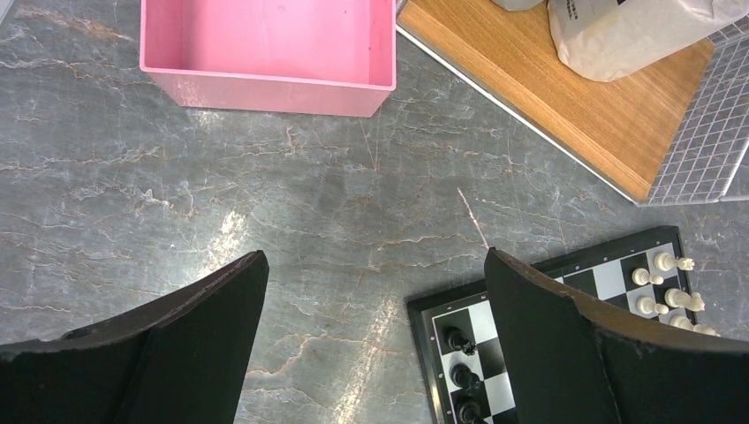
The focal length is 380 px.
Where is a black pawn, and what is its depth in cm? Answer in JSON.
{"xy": [456, 339], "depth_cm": 30.9}
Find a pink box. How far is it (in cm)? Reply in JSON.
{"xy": [256, 55], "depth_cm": 29.7}
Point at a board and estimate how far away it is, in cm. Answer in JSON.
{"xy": [593, 269], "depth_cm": 34.8}
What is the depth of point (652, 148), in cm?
37.1
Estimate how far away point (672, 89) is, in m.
0.379
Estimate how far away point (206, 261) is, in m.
0.286
